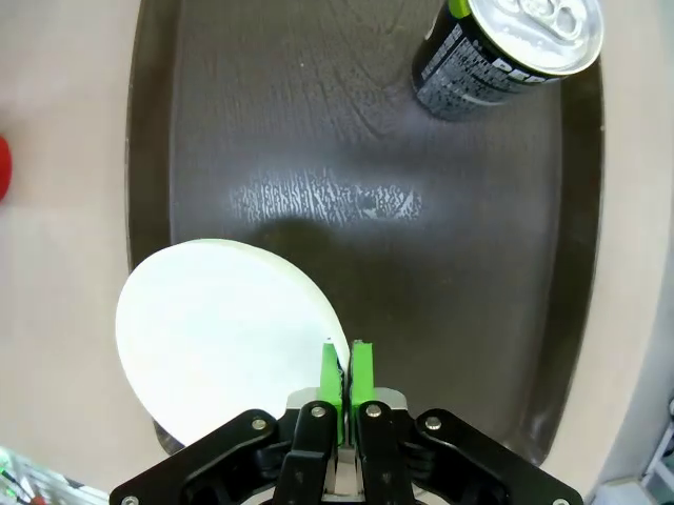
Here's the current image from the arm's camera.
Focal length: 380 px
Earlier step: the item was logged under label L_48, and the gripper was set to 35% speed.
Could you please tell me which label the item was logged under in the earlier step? The item was logged under label L_48.
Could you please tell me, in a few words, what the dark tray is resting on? A light-coloured surface
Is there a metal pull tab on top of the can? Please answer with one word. Yes
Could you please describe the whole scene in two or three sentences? A gripper with black arms and green fingertips is at the edge of a round, white, dish-like object. Beneath it is a large dark brown tray with a dark drink can at its far right corner. The tray rests on a light-coloured surface, and part of a red object is visible at the left edge.
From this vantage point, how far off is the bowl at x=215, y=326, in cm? Looks like 15.9 centimetres.
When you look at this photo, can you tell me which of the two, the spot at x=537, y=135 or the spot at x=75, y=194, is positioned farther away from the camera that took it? The spot at x=75, y=194.
